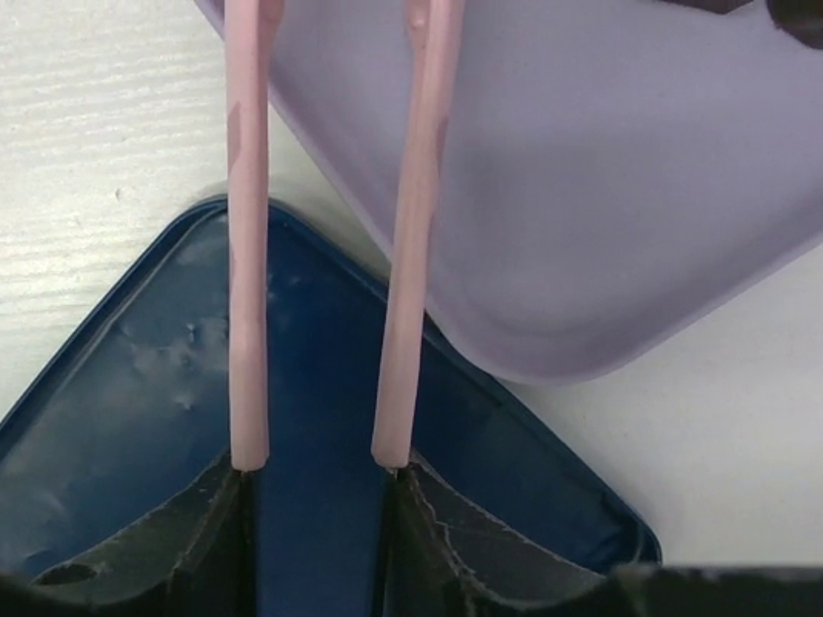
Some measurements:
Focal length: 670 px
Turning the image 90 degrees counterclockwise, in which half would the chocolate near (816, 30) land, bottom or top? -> Top
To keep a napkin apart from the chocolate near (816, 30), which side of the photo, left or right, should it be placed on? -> Left
